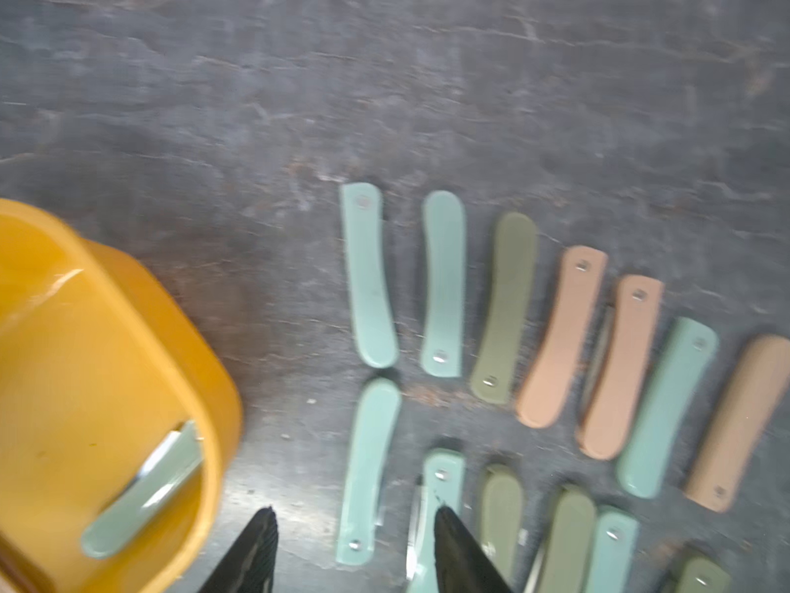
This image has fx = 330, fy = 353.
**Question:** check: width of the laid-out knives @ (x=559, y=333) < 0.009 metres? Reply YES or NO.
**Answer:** NO

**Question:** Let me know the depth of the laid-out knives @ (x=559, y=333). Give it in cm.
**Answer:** Along the camera's viewing axis, the laid-out knives @ (x=559, y=333) is 18.9 centimetres out.

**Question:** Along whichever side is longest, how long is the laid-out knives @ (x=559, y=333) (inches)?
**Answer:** The physical length of the laid-out knives @ (x=559, y=333) comes to roughly 4.0 inches.

